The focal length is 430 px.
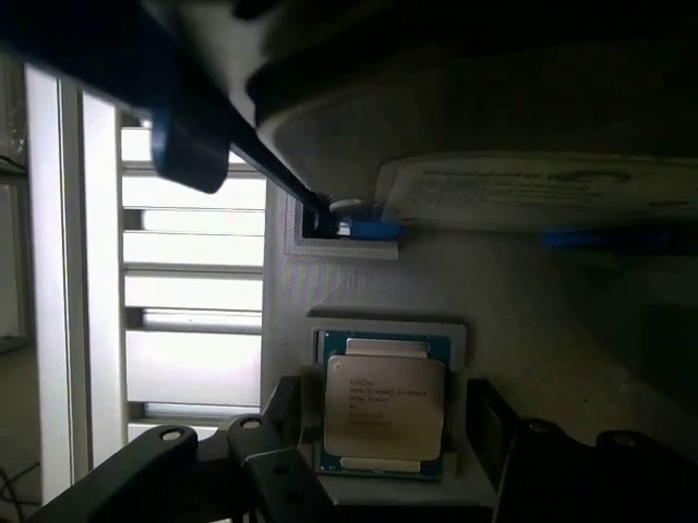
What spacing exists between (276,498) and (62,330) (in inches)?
5.73

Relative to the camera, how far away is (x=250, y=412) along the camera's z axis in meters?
0.174

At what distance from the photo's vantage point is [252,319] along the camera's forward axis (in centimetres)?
17.1

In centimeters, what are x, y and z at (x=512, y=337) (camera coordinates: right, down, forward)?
(6.2, 2.7, 16.1)

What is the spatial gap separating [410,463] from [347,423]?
0.090 feet

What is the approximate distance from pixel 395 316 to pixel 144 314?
0.102 m

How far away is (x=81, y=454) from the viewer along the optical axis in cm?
17.9

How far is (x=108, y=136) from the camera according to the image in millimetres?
168

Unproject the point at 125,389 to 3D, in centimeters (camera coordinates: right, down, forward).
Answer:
(-9.2, 5.1, 17.7)

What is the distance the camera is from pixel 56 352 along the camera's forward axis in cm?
17.4

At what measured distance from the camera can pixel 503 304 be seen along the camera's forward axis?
160 millimetres

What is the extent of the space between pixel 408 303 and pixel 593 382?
3.03 inches

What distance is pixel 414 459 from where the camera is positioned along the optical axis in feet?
0.498

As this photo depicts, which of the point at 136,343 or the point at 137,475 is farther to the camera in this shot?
the point at 136,343

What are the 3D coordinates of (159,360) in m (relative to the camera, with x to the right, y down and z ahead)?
(-0.077, 0.038, 0.175)

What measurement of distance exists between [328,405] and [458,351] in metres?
0.050

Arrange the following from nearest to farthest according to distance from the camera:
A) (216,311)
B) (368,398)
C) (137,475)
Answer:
(137,475), (368,398), (216,311)

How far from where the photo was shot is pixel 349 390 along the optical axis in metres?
0.151

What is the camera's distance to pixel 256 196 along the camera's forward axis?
0.547ft

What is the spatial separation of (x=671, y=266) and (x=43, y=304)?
243mm

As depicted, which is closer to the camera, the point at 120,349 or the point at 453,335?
the point at 453,335

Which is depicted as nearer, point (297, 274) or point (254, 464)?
point (254, 464)

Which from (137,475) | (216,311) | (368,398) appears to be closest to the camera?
(137,475)
